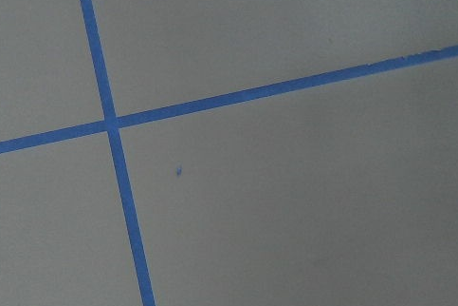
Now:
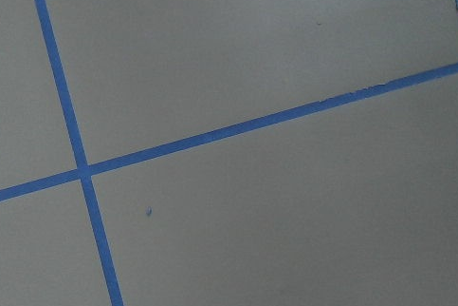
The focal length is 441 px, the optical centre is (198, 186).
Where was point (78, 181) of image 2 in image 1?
[104, 134]
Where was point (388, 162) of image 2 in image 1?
[437, 134]
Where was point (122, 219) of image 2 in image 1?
[150, 177]
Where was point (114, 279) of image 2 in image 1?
[138, 240]
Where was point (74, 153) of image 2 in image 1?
[102, 103]
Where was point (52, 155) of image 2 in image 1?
[78, 103]
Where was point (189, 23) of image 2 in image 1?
out of view
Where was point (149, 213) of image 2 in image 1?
[179, 172]
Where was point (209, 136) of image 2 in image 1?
[247, 94]
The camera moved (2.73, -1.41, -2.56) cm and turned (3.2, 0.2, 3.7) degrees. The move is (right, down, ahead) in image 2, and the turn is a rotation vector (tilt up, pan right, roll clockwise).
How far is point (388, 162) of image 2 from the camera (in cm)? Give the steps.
Match in image 1: (437, 134)
Lens distortion: small
Without the rotation = (437, 134) rotated by (-3.2, -0.2, -3.7) degrees = (431, 144)
Disparity in x = 431 - 388 = 43 px
Pixels from centre = 431 - 198 = 233 px
Depth = (focal length * move right - pixels from centre * move ahead) / disparity = (441 * 2.73 - 233 * (-2.56)) / 43 = (1203.93 - (-596.48)) / 43 = 1800.41 / 43 = 41.9 cm
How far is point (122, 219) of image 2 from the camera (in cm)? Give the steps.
Match in image 1: (150, 177)
Lens distortion: small
Without the rotation = (150, 177) rotated by (-3.2, -0.2, -3.7) degrees = (149, 205)
Disparity in x = 149 - 122 = 27 px
Pixels from centre = 149 - 198 = -49 px
Depth = (focal length * move right - pixels from centre * move ahead) / disparity = (441 * 2.73 - (-49) * (-2.56)) / 27 = (1203.93 - 125.44) / 27 = 1078.49 / 27 = 39.9 cm
